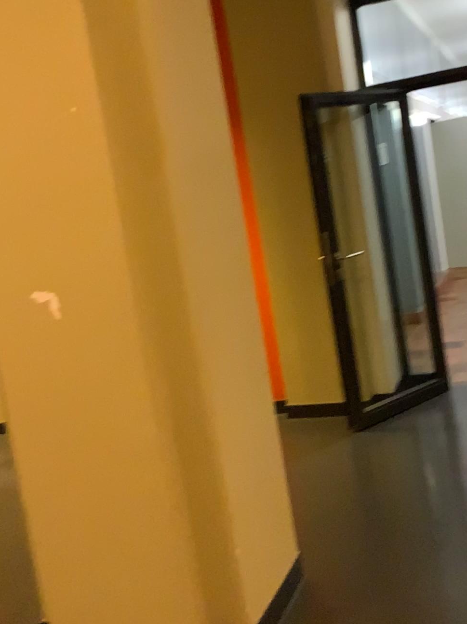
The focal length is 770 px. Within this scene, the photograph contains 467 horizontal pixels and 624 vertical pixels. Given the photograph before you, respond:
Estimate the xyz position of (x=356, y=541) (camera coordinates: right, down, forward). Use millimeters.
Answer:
(510, 943, 3248)

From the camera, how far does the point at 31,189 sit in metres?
2.43

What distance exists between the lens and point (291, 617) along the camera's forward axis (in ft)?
9.09

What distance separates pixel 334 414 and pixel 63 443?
2.66 m

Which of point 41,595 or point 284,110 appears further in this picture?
point 284,110

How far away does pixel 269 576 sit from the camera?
9.18ft

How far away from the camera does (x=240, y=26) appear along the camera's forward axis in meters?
4.67

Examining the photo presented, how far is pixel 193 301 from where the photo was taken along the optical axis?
2.47 m

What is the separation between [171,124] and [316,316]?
2.66 m

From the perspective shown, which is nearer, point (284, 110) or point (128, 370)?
point (128, 370)

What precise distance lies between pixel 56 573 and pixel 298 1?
3494 mm

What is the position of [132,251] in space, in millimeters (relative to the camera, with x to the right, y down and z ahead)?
(-313, -188, 2400)

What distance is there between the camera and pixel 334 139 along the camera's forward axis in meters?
4.56

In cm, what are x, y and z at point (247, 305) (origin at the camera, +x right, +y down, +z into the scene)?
(5, -2, 282)

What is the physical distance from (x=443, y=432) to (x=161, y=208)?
2580 mm

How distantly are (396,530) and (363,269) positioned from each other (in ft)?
6.15

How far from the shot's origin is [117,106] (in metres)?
2.35

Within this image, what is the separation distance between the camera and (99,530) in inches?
102

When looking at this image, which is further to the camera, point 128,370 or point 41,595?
point 41,595

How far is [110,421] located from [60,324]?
35cm

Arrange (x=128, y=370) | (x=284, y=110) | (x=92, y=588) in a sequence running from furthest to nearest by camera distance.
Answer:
(x=284, y=110) > (x=92, y=588) > (x=128, y=370)

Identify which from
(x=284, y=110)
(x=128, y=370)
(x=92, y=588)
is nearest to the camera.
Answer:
(x=128, y=370)

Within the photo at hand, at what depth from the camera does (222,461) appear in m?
2.53
